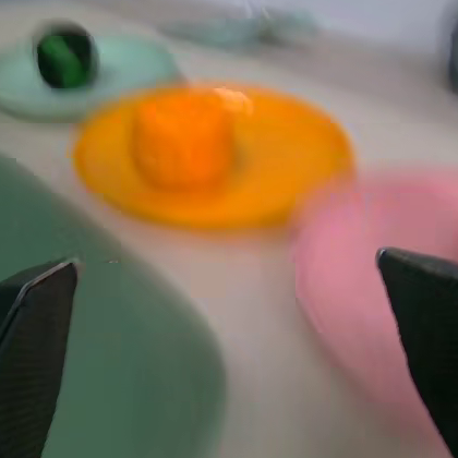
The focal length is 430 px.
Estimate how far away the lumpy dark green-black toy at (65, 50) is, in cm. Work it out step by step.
Real size ≈ 5.9 cm
Endpoints: (60, 24), (73, 88)
Size in pixels = √((73 − 60)² + (88 − 24)²) = 65 px
Distance = focal length × real size / size in pixels = 430 × 5.9 / 65 = 39.0 cm
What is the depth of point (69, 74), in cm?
40.5
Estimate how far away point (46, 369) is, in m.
0.077
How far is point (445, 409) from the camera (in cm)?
7.6
